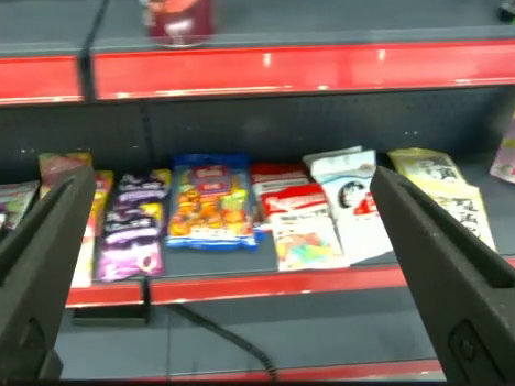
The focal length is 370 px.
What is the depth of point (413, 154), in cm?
82.8
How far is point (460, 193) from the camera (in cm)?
74.6
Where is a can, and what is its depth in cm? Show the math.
Location: (178, 12)
Opposite edges: (144, 19), (212, 19)
Size in the image = 212 − 144 = 68 px
Physical size ≈ 6.1 cm
Distance from the camera = focal length × physical size ÷ size in the image = 370 × 6.1 ÷ 68 = 33.2 cm
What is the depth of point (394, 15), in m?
0.369
